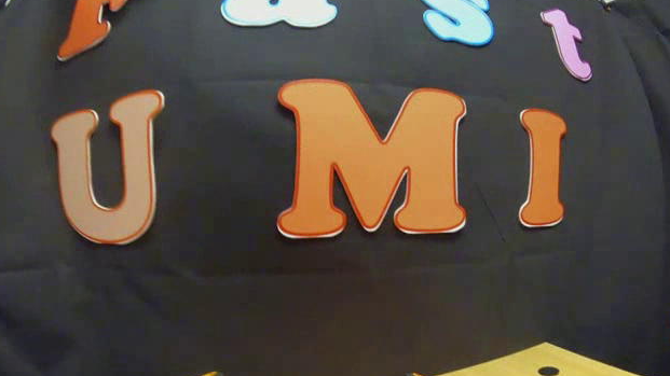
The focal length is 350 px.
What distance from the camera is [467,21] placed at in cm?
76.0

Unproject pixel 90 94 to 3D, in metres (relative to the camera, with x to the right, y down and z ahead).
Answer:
(-0.525, -0.256, 0.594)

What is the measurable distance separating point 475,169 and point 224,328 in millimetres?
636

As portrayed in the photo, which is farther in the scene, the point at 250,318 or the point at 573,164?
the point at 573,164

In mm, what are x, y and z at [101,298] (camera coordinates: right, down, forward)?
(-458, 233, 531)

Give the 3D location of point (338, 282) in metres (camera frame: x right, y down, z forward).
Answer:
(0.007, 0.203, 0.630)

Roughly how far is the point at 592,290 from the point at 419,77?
0.875 metres

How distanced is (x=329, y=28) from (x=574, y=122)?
0.734 m

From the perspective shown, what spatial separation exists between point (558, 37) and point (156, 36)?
1.151m

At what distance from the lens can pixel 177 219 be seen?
0.582 m

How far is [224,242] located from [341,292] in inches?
9.65

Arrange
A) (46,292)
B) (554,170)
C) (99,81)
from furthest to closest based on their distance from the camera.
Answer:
(554,170), (99,81), (46,292)

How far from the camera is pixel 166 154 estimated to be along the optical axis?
59.5cm

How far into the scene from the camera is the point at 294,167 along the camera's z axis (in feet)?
2.089

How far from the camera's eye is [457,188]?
699 millimetres

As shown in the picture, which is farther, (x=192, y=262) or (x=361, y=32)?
(x=361, y=32)

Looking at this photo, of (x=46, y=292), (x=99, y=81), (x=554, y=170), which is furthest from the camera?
(x=554, y=170)

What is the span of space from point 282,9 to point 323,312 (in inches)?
29.46

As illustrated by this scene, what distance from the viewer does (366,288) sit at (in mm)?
642

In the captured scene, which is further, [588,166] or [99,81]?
[588,166]

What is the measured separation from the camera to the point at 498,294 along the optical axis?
2.353 ft

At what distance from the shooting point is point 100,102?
0.597 meters

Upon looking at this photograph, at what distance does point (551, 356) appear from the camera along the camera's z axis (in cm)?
64.8
